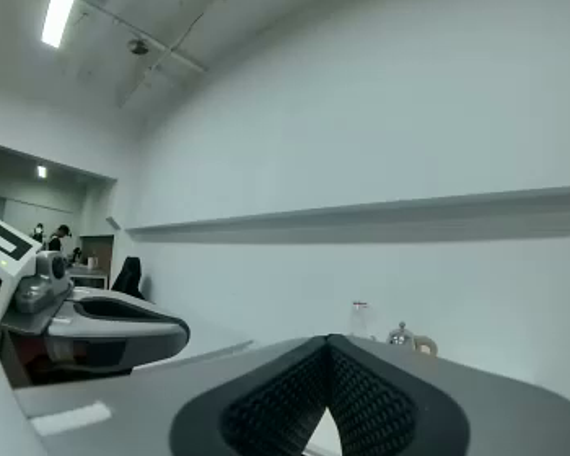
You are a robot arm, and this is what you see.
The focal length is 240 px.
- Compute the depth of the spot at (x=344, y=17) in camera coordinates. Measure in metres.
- roughly 1.22 m
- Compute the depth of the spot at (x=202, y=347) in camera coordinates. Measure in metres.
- roughly 1.28 m
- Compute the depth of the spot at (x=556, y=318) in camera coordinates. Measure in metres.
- roughly 0.52 m
